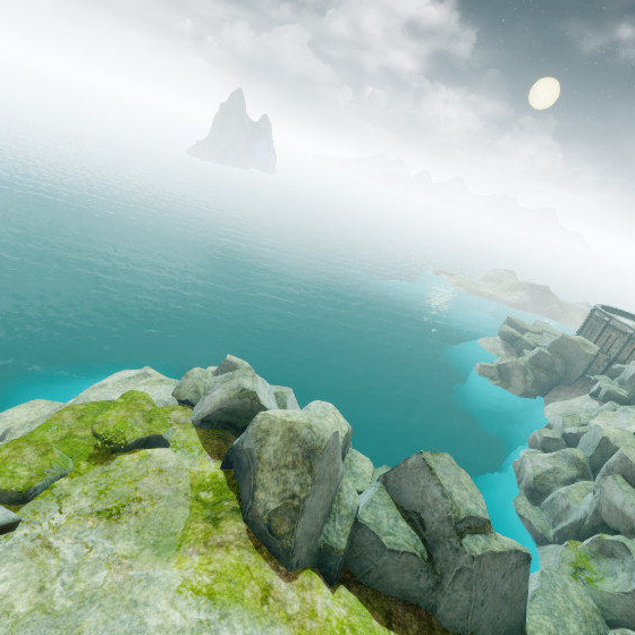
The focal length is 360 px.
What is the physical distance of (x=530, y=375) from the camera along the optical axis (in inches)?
1770

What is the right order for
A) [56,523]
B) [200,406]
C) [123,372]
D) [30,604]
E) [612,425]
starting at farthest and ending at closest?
[612,425] > [123,372] > [200,406] > [56,523] > [30,604]

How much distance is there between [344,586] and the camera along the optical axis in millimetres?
14100

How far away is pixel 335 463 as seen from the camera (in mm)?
15377

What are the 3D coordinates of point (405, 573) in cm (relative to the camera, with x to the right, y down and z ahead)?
(357, 1040, 1423)

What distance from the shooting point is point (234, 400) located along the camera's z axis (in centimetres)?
1850

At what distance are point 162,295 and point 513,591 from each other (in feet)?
212

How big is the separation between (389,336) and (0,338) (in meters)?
54.4

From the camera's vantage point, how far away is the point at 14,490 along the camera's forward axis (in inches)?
477

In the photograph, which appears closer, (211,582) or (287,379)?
(211,582)

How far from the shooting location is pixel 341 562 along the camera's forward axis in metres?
14.5

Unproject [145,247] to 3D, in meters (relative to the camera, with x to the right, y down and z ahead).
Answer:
(-34.97, -14.02, 76.36)

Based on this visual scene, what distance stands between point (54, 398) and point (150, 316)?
72.6 ft

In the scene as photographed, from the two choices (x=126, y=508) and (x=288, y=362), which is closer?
(x=126, y=508)

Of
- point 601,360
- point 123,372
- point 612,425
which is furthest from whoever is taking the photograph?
point 601,360

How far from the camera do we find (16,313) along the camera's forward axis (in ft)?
143

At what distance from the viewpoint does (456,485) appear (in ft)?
53.3

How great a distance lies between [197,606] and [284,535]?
11.7ft

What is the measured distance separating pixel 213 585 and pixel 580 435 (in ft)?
117

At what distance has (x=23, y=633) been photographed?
31.1ft

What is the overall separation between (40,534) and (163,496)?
3645mm

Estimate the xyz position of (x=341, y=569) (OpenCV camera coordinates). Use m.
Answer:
(1.03, 10.55, 14.74)

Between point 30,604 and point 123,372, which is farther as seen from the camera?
point 123,372
